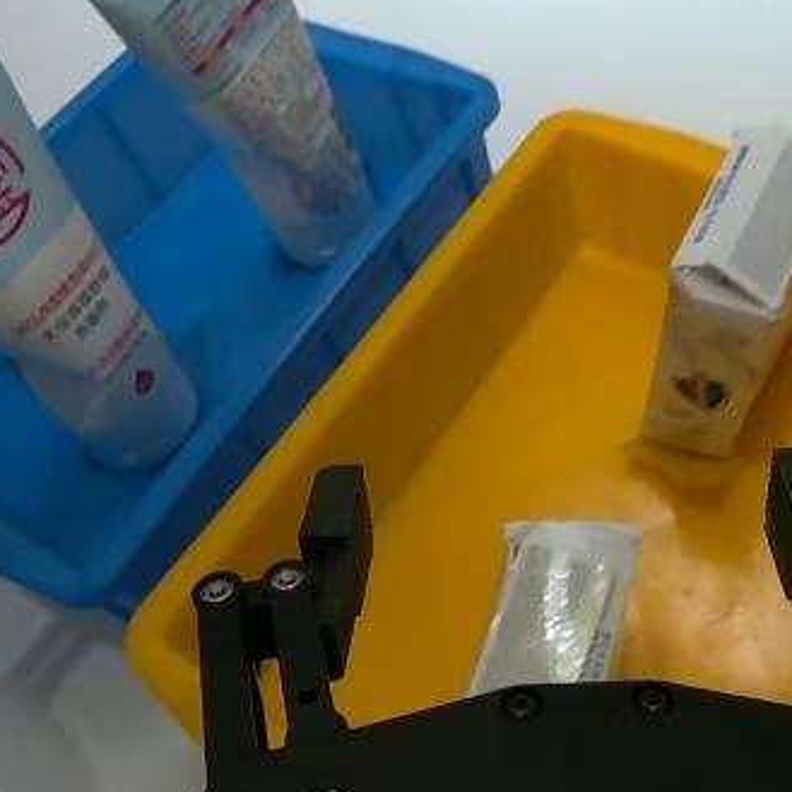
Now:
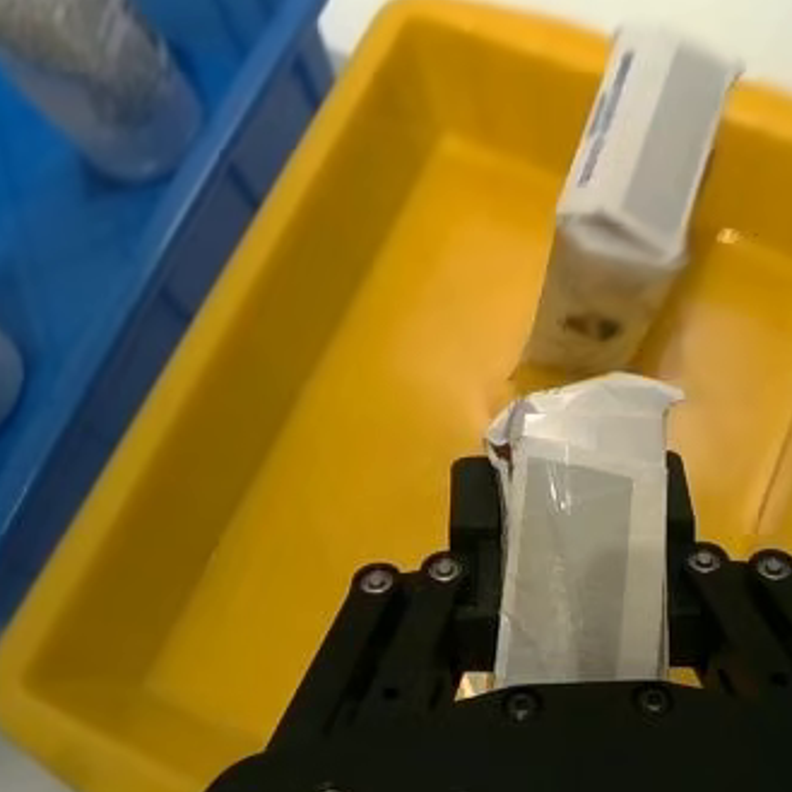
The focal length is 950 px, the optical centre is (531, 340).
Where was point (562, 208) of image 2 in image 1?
[676, 262]
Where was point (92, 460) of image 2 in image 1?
[246, 472]
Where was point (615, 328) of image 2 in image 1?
[721, 394]
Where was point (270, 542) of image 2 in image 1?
[386, 579]
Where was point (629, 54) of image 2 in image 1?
[745, 147]
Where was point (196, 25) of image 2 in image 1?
[385, 142]
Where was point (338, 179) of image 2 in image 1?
[487, 256]
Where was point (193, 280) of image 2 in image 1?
[354, 334]
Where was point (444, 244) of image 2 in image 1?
[574, 335]
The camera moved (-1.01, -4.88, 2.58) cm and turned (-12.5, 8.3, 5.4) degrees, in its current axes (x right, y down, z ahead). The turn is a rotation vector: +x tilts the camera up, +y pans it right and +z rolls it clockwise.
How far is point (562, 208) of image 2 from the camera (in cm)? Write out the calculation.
Same point in image 1: (676, 262)
Lens distortion: small
Without the rotation = (676, 262) rotated by (12.5, -8.3, -5.4) degrees = (522, 41)
Parallax in y = 41 - 208 = -167 px
Pixels from centre = 41 - 340 = -299 px
Depth = (focal length × move down - pixels from centre × move ahead) / parallax = (950 × (-4.88) - (-299) × 2.58) / (-167) = (-4636 - (-771.42)) / (-167) = -3864.58 / (-167) = 23.1 cm
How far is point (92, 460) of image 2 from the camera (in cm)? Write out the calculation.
Same point in image 1: (246, 472)
Lens distortion: small
Without the rotation = (246, 472) rotated by (12.5, -8.3, -5.4) degrees = (96, 299)
Parallax in y = 299 - 460 = -161 px
Pixels from centre = 299 - 340 = -41 px
Depth = (focal length × move down - pixels from centre × move ahead) / parallax = (950 × (-4.88) - (-41) × 2.58) / (-161) = (-4636 - (-105.78)) / (-161) = -4530.22 / (-161) = 28.1 cm
